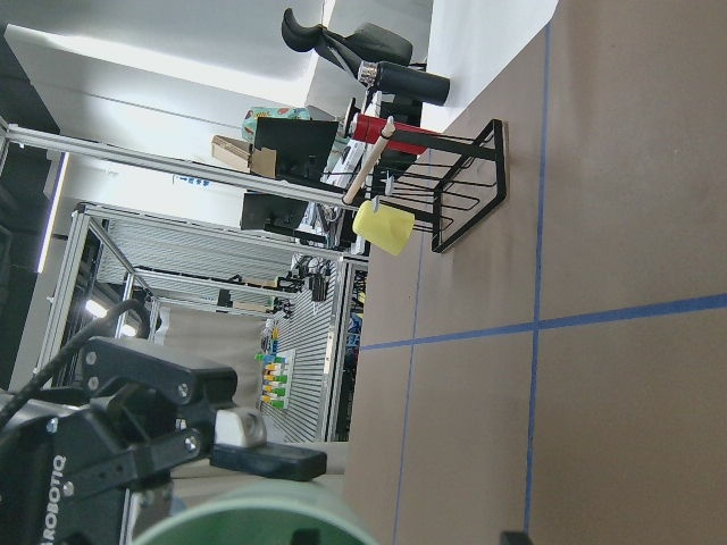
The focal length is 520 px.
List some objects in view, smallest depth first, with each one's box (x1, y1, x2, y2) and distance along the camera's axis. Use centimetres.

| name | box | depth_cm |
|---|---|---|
| wooden rolling pin | [342, 116, 395, 204] | 77.4 |
| yellow cup | [353, 201, 415, 255] | 83.3 |
| black wire dish rack | [345, 107, 507, 253] | 92.1 |
| red bottle | [350, 114, 438, 154] | 125.4 |
| black cylindrical bottle | [359, 61, 450, 106] | 128.9 |
| black office chair | [282, 8, 412, 77] | 266.4 |

